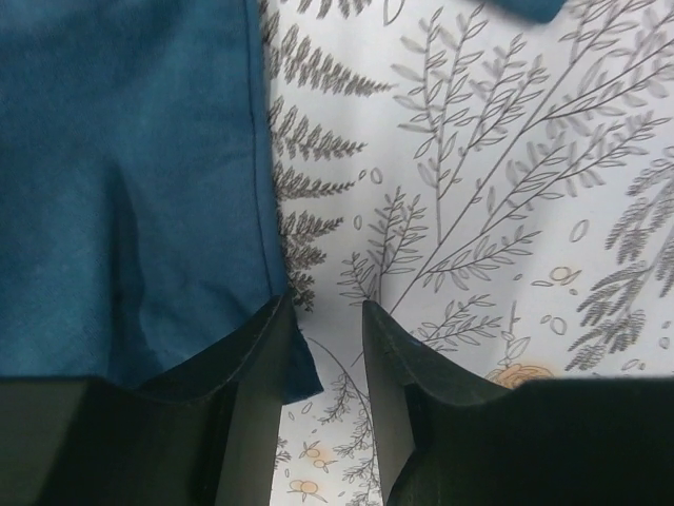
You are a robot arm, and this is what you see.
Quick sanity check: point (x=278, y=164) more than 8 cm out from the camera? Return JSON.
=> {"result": true}
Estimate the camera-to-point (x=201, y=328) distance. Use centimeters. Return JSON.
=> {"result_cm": 15.0}
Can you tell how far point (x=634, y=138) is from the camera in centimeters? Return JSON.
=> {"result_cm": 11.7}
